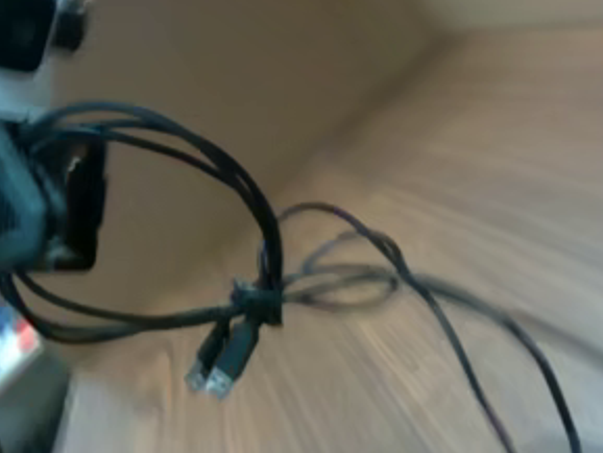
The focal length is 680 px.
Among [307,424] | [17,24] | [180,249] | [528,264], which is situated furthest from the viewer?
[180,249]

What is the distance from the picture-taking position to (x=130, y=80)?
0.973 metres

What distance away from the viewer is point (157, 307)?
3.402 ft

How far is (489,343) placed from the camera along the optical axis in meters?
0.437

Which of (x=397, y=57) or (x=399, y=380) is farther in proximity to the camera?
(x=397, y=57)

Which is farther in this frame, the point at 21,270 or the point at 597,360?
the point at 597,360

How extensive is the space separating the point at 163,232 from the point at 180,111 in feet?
0.613

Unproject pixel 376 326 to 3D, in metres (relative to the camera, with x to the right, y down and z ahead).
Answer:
(0.062, 0.081, 0.552)

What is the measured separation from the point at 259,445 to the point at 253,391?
80 millimetres

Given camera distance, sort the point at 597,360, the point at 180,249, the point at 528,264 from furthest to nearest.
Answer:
the point at 180,249 → the point at 528,264 → the point at 597,360

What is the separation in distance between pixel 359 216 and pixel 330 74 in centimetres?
34.9

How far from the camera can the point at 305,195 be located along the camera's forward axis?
930 millimetres

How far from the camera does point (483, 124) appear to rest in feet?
2.256

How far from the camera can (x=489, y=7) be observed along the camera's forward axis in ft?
2.740

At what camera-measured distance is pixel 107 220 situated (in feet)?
3.368

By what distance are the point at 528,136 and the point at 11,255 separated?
0.476 meters

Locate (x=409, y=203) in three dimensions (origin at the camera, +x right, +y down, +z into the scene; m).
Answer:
(0.110, -0.023, 0.677)

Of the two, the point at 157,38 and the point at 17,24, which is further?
the point at 157,38

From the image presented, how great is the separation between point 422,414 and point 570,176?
0.218 meters

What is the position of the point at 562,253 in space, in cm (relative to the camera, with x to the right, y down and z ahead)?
(17.6, 1.8, 45.0)

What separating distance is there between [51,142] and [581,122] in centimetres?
43.6

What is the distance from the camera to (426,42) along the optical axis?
1018 mm

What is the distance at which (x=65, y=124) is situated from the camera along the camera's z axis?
29.2 centimetres
